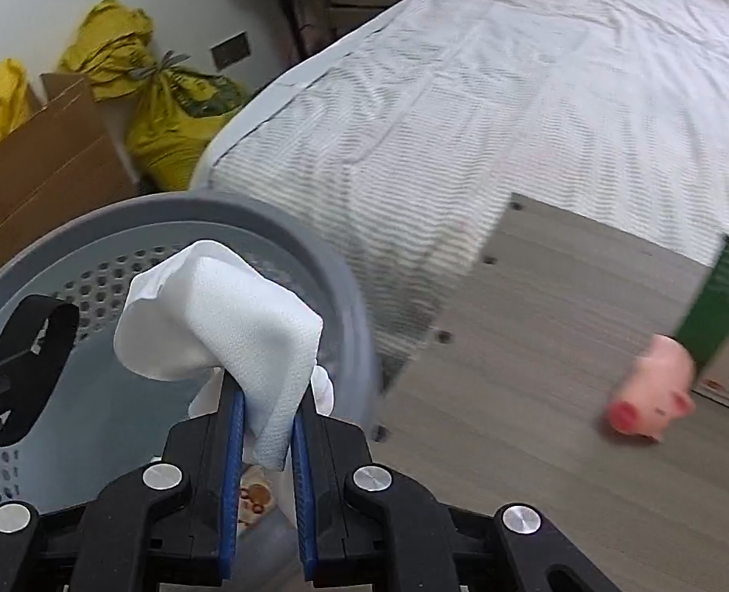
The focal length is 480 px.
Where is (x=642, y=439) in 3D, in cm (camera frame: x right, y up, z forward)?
(13.0, -6.5, 18.7)

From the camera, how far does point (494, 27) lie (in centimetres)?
69.6

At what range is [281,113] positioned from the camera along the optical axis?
586 mm

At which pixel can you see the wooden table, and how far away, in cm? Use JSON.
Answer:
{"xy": [534, 367], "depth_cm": 21.9}

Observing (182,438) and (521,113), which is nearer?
(182,438)

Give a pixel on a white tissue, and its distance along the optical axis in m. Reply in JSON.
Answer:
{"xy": [228, 318], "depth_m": 0.108}

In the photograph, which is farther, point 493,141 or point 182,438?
point 493,141

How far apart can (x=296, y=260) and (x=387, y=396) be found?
0.094 meters

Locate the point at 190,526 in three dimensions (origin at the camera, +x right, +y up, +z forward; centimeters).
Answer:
(-2.6, -3.8, 6.8)

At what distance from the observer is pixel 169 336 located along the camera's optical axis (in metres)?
0.116

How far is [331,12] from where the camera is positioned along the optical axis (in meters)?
1.203

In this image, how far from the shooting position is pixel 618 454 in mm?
185

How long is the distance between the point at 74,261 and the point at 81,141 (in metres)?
0.735

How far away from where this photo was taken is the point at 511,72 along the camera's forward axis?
587 millimetres

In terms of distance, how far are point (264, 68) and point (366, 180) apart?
139.4 centimetres

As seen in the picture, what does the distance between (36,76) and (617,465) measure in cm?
134.0

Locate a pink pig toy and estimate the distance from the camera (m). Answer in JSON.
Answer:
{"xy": [651, 397], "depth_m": 0.169}

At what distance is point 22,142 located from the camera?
2.336 ft

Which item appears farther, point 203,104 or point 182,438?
point 203,104

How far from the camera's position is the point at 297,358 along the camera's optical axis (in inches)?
4.30
